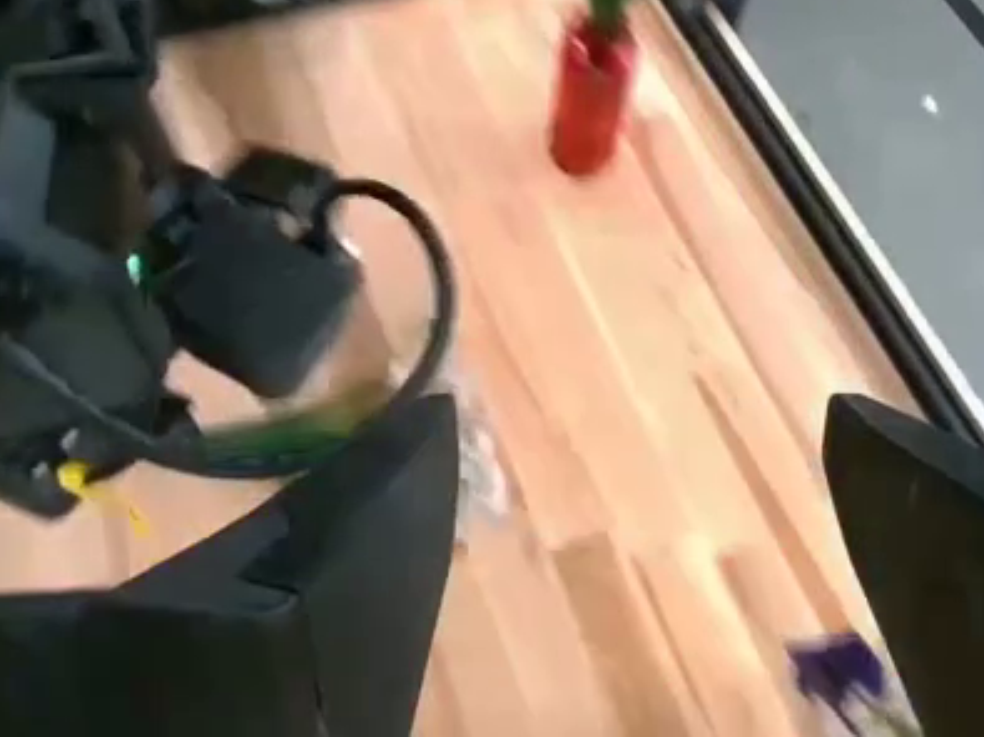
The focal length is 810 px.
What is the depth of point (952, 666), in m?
0.077
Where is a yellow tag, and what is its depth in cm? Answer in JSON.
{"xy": [73, 471], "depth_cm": 26.9}
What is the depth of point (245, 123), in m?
0.602
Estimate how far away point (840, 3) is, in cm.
202.0
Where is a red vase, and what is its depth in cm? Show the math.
Position in the image: (599, 56)
Edges: (557, 93), (626, 103)
Apparent span = sqrt((626 - 557)^2 + (103 - 93)^2) = 70 px
True span: about 4.8 cm
Depth = focal length * true span / apparent span = 810 * 4.8 / 70 = 55.5 cm
